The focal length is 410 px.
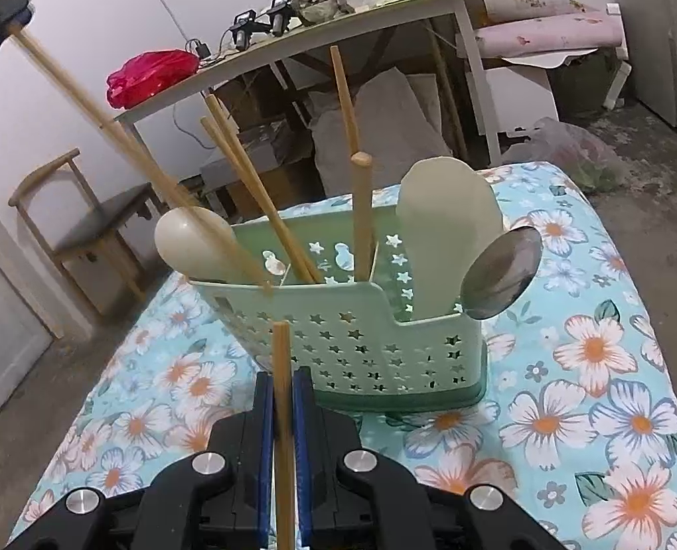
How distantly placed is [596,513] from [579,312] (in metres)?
0.158

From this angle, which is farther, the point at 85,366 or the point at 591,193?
the point at 85,366

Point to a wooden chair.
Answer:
(85, 224)

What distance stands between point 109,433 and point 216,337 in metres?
0.150

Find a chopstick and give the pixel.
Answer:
(125, 144)

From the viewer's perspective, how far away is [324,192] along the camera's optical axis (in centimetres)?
158.9

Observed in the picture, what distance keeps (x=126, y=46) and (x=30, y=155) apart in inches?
35.98

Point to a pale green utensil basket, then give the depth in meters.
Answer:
(351, 337), 0.242 meters

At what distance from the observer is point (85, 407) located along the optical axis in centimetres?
39.8

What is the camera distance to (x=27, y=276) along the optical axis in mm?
1363

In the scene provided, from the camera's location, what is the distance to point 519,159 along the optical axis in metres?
1.307

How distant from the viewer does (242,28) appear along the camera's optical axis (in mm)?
1321

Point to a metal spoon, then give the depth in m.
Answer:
[500, 271], 0.171 m

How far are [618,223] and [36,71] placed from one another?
7.609 ft

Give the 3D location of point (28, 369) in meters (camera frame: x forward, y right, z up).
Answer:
(1.447, -1.408, -0.440)

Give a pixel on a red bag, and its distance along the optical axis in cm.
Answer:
[149, 75], 104.3 cm

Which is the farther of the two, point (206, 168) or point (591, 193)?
point (206, 168)

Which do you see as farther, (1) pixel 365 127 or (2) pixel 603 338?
(1) pixel 365 127

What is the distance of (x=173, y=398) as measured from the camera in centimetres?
34.5

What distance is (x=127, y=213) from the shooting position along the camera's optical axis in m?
1.351

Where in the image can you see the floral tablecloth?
(583, 410)

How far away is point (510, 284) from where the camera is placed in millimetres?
163

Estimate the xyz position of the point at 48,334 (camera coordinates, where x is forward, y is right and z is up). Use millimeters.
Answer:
(1568, -1365, -279)
